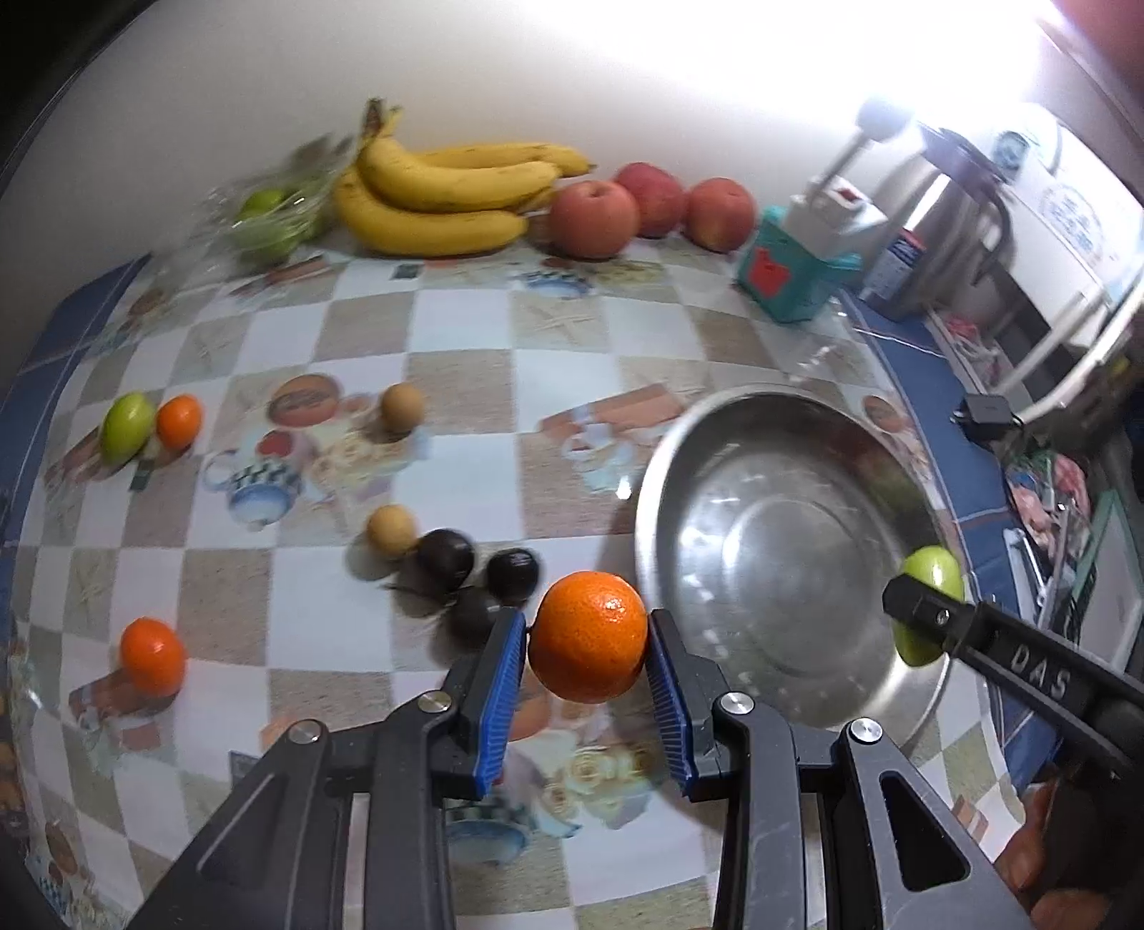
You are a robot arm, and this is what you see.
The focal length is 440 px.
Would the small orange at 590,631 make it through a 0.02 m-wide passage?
no
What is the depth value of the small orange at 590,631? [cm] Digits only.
10.7
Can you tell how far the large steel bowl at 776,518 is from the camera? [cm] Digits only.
24.7
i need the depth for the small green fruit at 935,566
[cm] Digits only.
13.5
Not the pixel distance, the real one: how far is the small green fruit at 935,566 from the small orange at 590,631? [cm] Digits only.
14.6
